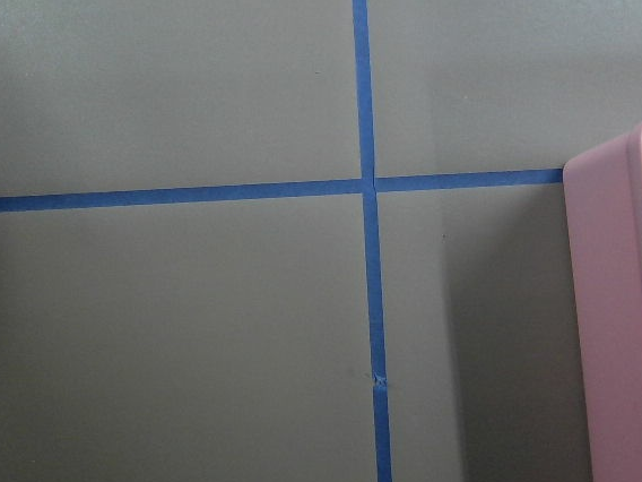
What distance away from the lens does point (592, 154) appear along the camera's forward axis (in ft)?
1.04

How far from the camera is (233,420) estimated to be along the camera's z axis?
35.9 cm

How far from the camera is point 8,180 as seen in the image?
35.3cm

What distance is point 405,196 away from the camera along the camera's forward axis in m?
0.36

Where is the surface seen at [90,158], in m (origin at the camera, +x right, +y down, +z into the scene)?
(-0.156, -0.056, 0.355)

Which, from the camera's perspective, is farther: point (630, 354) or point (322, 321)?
point (322, 321)

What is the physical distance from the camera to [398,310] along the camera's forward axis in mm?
361

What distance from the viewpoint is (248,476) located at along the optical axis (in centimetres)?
35.9

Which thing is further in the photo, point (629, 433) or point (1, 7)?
point (1, 7)

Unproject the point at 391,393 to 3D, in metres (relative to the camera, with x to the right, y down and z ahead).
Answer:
(0.048, 0.104, 0.362)

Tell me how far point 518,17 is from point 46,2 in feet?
1.06

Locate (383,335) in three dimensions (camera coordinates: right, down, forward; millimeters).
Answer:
(43, 65, 361)

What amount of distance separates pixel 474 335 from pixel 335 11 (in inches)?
9.49

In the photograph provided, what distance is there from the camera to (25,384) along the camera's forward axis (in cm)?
35.5

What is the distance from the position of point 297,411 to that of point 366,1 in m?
0.28

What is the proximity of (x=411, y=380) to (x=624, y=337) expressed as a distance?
5.23 inches

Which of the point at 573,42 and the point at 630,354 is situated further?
the point at 573,42

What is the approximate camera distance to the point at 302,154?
14.12 inches

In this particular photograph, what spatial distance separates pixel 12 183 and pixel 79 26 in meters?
0.12

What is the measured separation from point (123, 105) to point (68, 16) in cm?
7.2

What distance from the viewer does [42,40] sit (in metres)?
0.35
